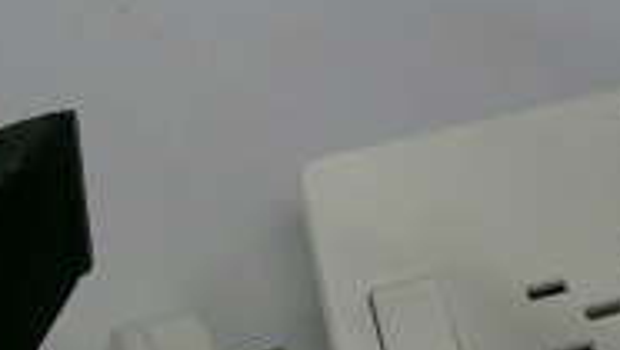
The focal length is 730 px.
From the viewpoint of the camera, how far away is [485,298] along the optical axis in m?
0.141

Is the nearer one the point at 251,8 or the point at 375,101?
the point at 375,101

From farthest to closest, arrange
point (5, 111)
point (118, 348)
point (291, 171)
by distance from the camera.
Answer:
point (5, 111) > point (291, 171) > point (118, 348)

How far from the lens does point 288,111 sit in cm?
20.2

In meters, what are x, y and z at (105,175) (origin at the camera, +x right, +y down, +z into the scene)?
(-0.055, 0.000, 0.198)

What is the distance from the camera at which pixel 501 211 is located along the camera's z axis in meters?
0.151

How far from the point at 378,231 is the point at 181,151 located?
0.070 m

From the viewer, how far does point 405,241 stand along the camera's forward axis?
15.0 cm

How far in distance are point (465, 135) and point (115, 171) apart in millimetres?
94

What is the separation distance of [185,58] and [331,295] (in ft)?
0.332

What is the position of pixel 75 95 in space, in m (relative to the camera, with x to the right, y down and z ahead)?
(-0.069, -0.024, 0.215)

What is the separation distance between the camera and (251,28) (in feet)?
0.726

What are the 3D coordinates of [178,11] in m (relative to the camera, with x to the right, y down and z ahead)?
(-0.042, -0.052, 0.229)

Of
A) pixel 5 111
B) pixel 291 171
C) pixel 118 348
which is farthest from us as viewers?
pixel 5 111

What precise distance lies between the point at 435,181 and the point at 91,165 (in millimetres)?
97

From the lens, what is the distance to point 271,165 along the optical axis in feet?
0.634

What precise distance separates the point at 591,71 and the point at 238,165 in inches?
3.98

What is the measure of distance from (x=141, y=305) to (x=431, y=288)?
7.2cm

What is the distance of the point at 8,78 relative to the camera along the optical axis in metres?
0.221

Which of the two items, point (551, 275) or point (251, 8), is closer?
point (551, 275)

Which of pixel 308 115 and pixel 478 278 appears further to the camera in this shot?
pixel 308 115

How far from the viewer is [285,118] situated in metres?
0.201

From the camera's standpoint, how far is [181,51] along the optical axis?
219mm
